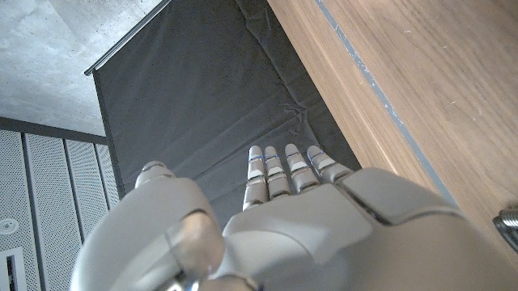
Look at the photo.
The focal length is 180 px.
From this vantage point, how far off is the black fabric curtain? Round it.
70 cm

